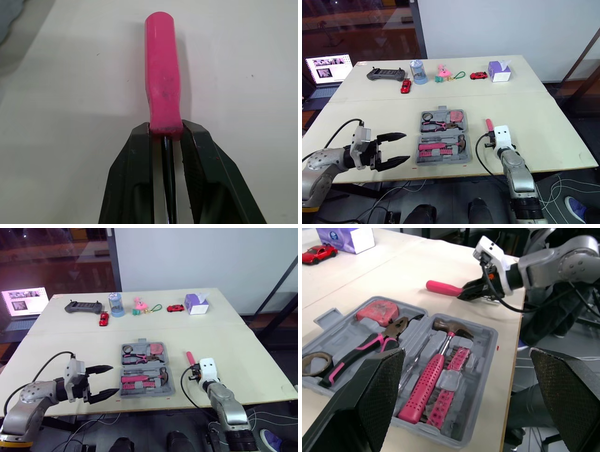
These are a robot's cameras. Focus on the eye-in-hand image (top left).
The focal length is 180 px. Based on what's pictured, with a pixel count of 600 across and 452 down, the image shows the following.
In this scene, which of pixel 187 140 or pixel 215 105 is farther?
pixel 215 105

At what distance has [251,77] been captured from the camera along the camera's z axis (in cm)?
12.3

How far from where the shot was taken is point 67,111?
4.10 inches

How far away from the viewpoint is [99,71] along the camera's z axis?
4.57 inches

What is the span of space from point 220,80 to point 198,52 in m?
0.026

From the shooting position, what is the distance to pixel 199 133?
7.6 cm

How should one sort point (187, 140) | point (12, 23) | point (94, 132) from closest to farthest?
point (187, 140) → point (94, 132) → point (12, 23)

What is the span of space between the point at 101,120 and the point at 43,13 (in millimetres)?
95

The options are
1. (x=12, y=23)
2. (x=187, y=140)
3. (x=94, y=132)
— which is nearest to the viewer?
(x=187, y=140)

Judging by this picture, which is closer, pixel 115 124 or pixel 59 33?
pixel 115 124

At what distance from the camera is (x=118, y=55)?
0.401 ft

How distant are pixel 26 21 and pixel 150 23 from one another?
0.087 metres

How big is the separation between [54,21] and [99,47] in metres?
0.041

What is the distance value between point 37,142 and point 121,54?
0.241 ft

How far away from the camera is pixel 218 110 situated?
0.358 ft

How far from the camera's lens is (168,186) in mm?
79

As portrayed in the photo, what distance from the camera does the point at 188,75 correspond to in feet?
0.386

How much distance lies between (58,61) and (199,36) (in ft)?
0.329

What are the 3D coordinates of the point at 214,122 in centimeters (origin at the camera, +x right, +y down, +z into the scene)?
(3.8, 0.6, 10.5)

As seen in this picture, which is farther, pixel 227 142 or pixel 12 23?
pixel 12 23

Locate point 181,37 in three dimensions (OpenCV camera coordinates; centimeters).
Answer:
(2.4, -5.5, 13.2)

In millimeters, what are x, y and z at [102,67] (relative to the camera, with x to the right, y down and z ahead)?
(-30, -30, 118)

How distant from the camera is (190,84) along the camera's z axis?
4.51 inches
